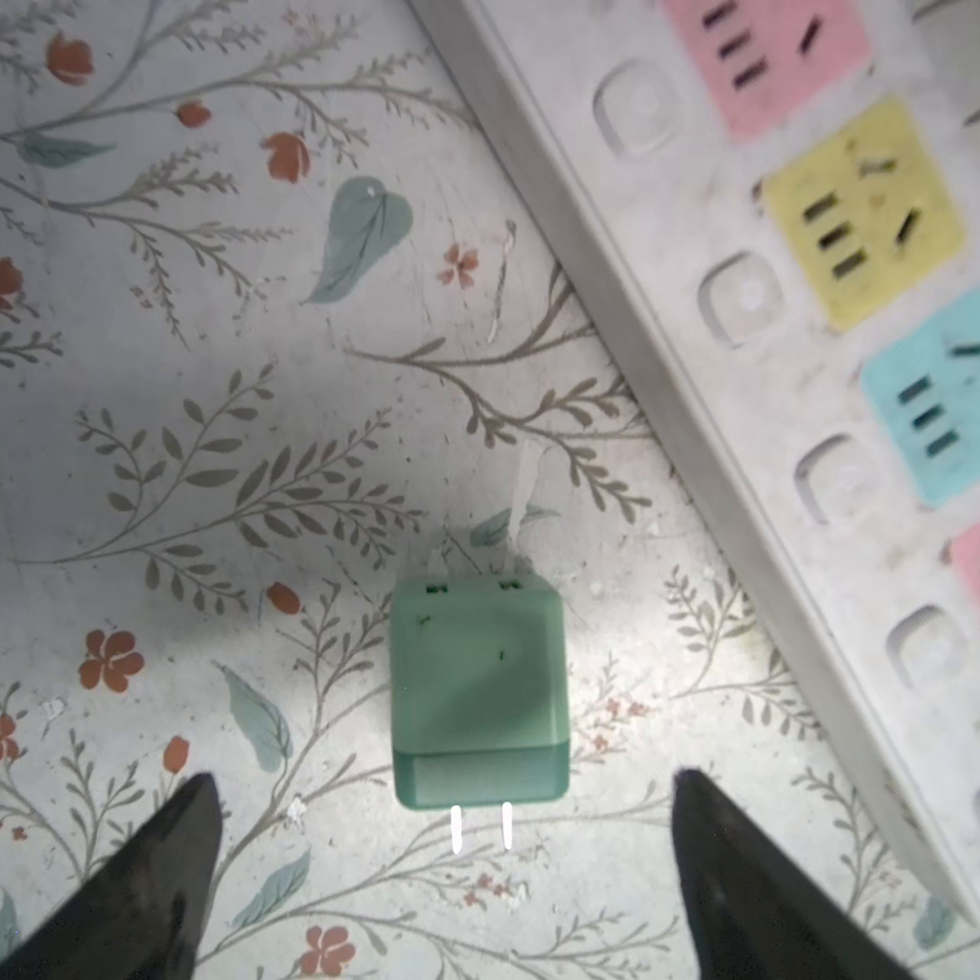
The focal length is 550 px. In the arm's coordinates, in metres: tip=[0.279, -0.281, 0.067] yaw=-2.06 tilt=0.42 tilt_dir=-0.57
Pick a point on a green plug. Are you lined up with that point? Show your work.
Green plug: at (478, 695)
Going straight down, the gripper lands at: (435, 729)
Gap right in the image ≈ 0.009 m
Gap up in the image ≈ 0.007 m
Image right, in the arm's axes = (cos(yaw), sin(yaw)) = (cos(-2.06), sin(-2.06)) = (-0.470, -0.883)
Image up, in the arm's axes = (-sin(yaw), cos(yaw)) = (0.883, -0.470)
Move = gap right × image right + gap up × image up = 0.009 × (-0.470, -0.883) + 0.007 × (0.883, -0.470) = (0.002, -0.011) m
Goal = tip + move = (0.279, -0.281) + (0.002, -0.011) = (0.281, -0.292) m
Distance to move = √(0.002² + (-0.011)²) = 0.011 m
Lined up (within 0.02 m)? 0.011 < 0.02, so yes
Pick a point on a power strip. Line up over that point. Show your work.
Power strip: at (788, 398)
Going straight down, the gripper lands at: (435, 729)
Gap right in the image ≈ 0.075 m
Gap up in the image ≈ 0.068 m
Image right, in the arm's axes = (cos(yaw), sin(yaw)) = (cos(-2.06), sin(-2.06)) = (-0.470, -0.883)
Image up, in the arm's axes = (-sin(yaw), cos(yaw)) = (0.883, -0.470)
Move = gap right × image right + gap up × image up = 0.075 × (-0.470, -0.883) + 0.068 × (0.883, -0.470) = (0.025, -0.098) m
Goal = tip + move = (0.279, -0.281) + (0.025, -0.098) = (0.304, -0.379) m
Distance to move = √(0.025² + (-0.098)²) = 0.101 m
Lined up before the move (within 0.02 m)? 0.101 ≥ 0.02, so no
